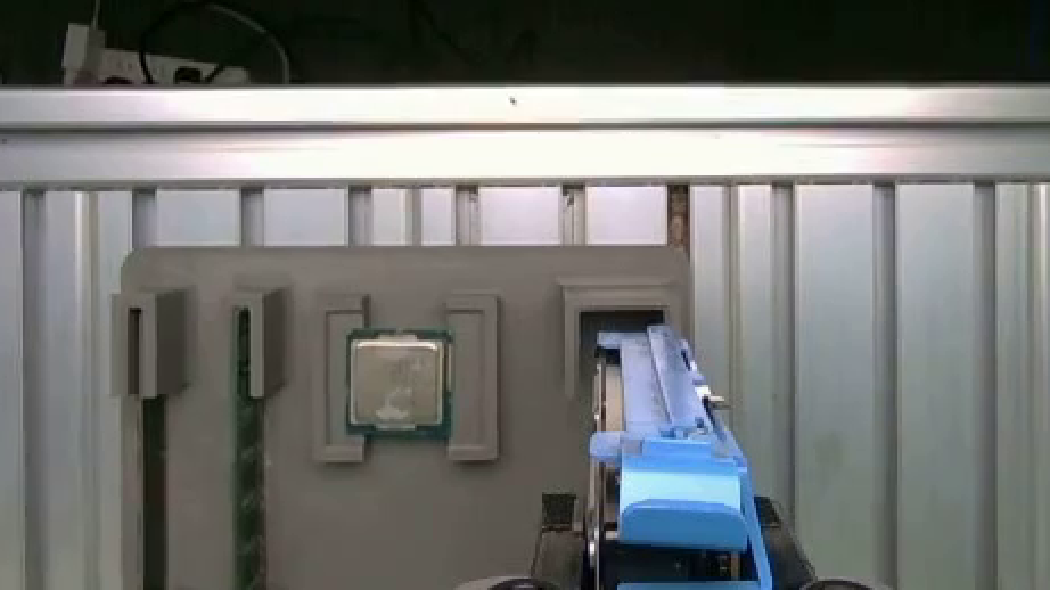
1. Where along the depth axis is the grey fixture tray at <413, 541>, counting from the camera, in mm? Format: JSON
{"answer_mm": 330}
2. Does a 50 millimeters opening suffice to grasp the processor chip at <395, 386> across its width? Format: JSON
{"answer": true}
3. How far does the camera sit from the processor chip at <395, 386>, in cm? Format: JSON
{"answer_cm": 31.8}
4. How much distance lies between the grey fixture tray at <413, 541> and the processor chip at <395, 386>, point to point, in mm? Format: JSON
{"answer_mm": 61}
